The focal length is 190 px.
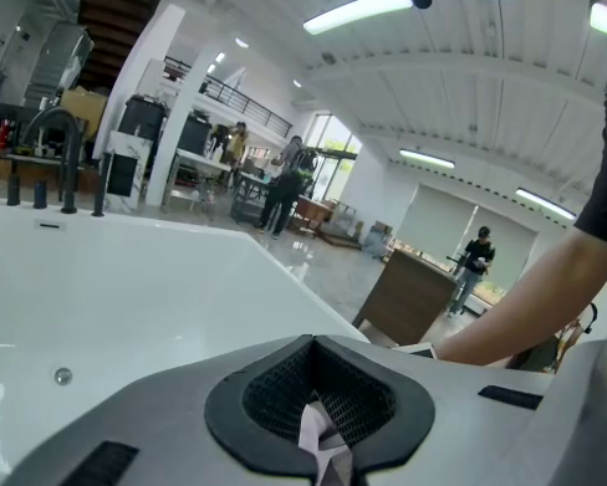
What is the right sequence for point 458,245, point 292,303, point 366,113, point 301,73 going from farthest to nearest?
point 458,245 → point 366,113 → point 301,73 → point 292,303

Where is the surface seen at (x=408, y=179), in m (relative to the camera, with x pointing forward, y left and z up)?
(4.610, -2.880, 1.757)

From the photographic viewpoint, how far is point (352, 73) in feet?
6.659

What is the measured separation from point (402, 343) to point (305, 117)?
6.156 metres

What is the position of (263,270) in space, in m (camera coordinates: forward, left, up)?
(0.650, 0.142, -0.096)

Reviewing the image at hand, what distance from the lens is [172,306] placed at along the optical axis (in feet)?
2.060

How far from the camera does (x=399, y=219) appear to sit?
479.4cm

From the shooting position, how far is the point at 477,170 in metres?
2.981

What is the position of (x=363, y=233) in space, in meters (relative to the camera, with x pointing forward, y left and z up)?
(5.252, -1.737, 0.289)

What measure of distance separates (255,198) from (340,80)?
252.6 cm

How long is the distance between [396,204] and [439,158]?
6.430ft

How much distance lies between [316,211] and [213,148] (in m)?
2.304

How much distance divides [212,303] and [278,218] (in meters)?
2.439

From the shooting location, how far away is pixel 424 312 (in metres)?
1.012

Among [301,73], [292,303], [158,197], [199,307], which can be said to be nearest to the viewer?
[292,303]

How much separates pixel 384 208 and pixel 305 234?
2544mm

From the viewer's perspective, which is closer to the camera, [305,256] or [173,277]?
[173,277]

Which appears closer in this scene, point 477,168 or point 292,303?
point 292,303

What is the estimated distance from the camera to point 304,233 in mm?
4168

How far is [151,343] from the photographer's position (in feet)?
1.875

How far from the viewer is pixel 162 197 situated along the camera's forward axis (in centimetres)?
218.3

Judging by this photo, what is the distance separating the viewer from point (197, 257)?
25.13 inches

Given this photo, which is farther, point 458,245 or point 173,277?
point 458,245
